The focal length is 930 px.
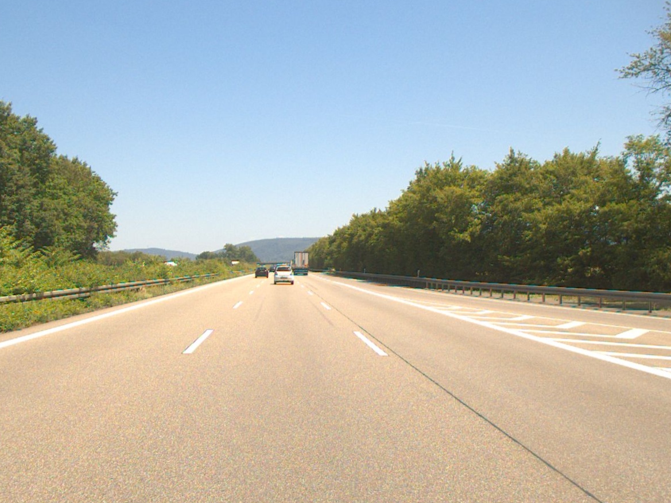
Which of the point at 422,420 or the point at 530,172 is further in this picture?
the point at 530,172

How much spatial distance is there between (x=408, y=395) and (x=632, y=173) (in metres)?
54.5

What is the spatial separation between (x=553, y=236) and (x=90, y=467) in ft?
201

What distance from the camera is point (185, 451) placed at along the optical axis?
301 inches

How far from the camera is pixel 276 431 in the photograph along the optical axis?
28.4ft

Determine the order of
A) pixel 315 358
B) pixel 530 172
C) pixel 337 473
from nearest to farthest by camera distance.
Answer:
1. pixel 337 473
2. pixel 315 358
3. pixel 530 172

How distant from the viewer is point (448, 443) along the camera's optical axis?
8262 mm

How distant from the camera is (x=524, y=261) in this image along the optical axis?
62983 mm

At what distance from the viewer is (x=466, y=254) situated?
2760 inches

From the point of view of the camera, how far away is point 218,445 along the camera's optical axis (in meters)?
7.89

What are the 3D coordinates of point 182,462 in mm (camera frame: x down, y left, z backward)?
(1566, 1195, -7162)

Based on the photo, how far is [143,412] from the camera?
377 inches

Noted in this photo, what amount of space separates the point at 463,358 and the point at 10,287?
12915 mm

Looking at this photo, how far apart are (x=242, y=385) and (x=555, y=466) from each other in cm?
550

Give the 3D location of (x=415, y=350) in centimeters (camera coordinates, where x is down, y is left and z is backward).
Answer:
(175, -147, -1712)

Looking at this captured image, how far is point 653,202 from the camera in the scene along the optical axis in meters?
58.3

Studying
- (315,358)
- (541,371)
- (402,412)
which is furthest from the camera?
(315,358)

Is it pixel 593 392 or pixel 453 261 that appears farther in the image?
pixel 453 261

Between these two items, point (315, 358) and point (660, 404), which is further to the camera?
point (315, 358)

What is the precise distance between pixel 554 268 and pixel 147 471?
59.9 m

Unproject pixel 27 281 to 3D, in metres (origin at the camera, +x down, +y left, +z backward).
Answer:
(0.77, 8.22, -24.41)

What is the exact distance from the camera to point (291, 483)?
653 cm

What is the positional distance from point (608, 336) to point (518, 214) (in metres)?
45.2
